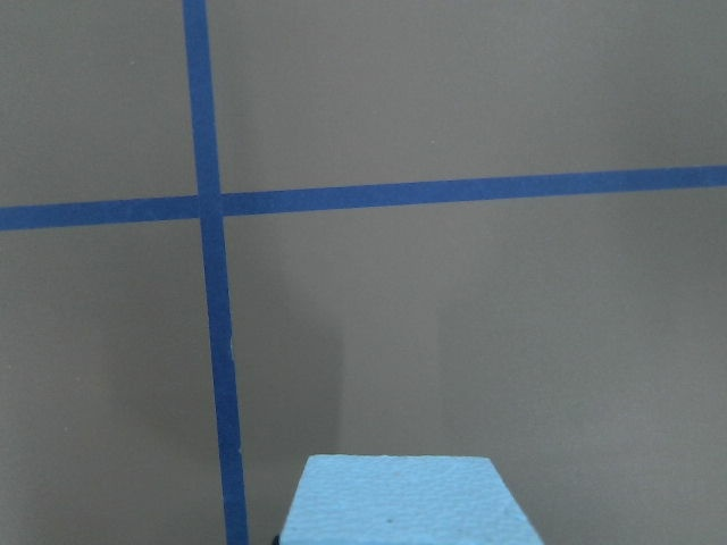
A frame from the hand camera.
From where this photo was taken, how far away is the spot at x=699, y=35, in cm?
24.8 cm
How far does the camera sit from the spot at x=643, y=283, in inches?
9.9 in
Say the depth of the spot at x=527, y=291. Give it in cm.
24.8 cm
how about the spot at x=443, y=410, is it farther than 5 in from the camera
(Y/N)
Y
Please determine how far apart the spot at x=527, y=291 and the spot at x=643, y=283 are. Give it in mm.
57 mm
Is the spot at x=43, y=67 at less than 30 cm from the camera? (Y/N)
Y
